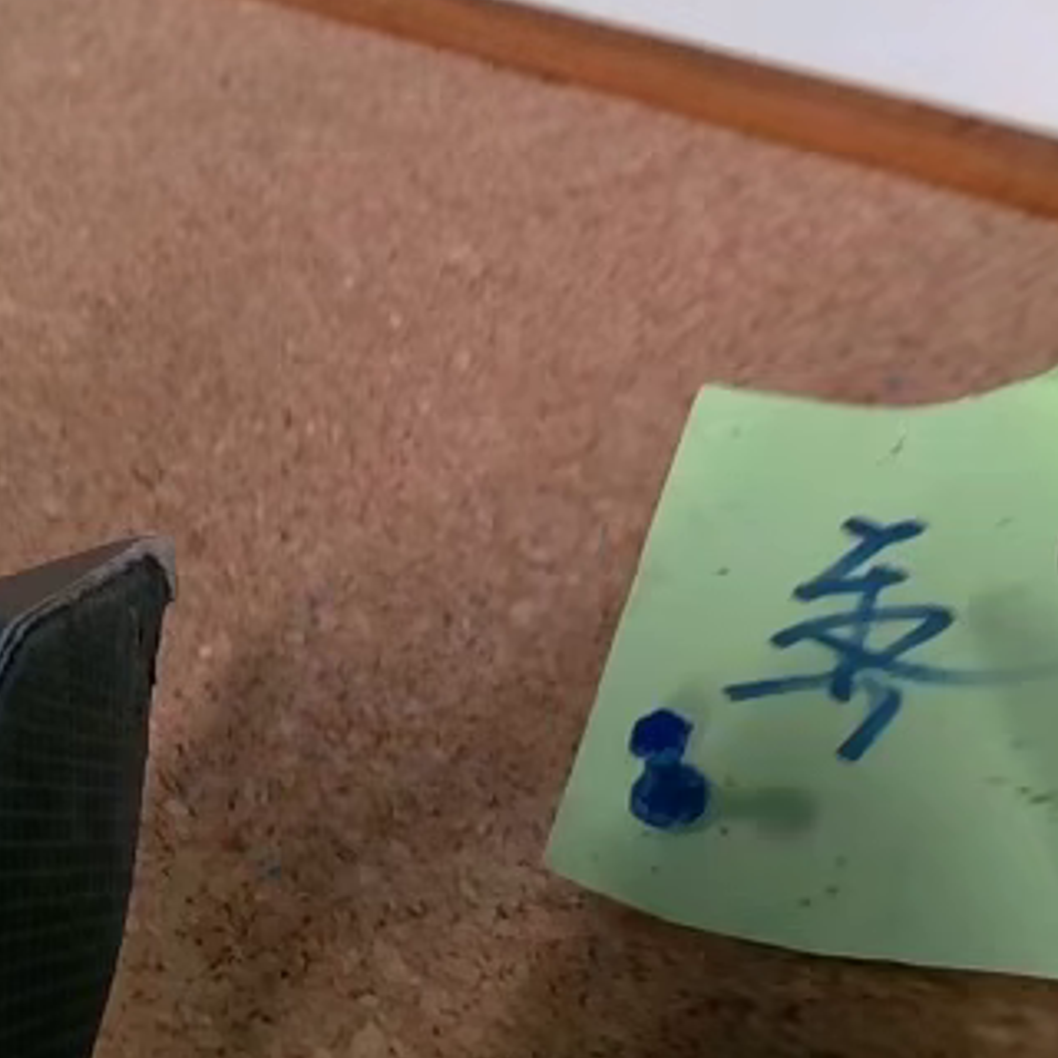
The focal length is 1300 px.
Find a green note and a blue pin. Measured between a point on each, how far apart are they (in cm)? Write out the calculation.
Green note: pixel (973, 844), depth ~ 11.8 cm
Blue pin: pixel (672, 788), depth ~ 12.4 cm
Gap across the image ~ 2.7 cm
Depth gap = 12.4 - 11.8 = 0.6 cm
Straight-line distance = sqrt(gap across the image**2 + depth gap**2) = sqrt(2.7**2 + 0.6**2) = 2.8 cm
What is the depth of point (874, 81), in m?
0.230
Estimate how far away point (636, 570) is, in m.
0.145
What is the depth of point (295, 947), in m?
0.118
